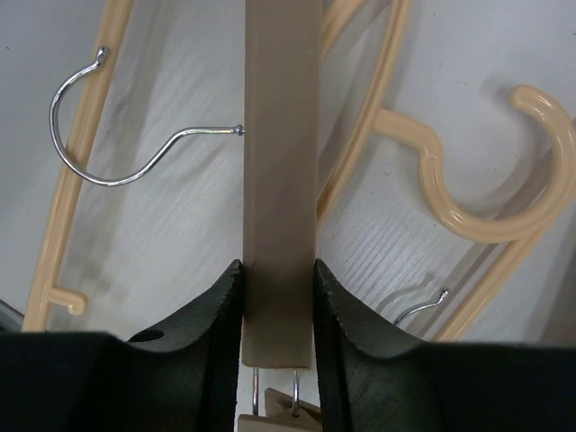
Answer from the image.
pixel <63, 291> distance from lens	0.155 m.
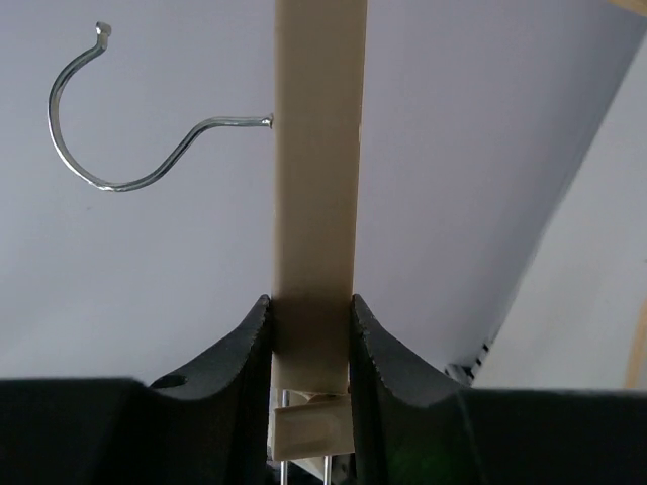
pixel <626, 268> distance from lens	0.419 m.
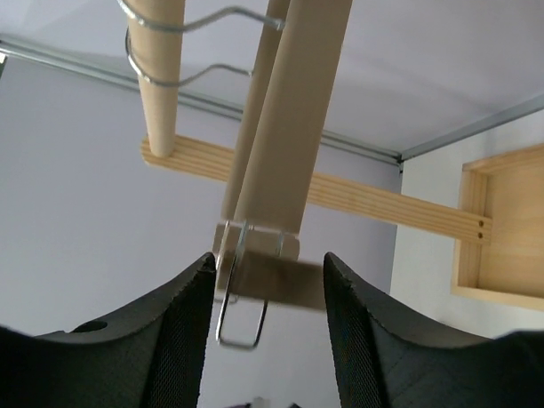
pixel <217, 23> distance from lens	0.556 m.
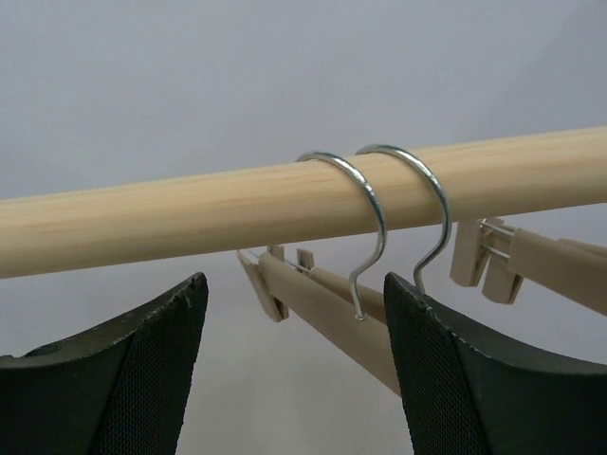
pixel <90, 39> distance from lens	0.330 m.
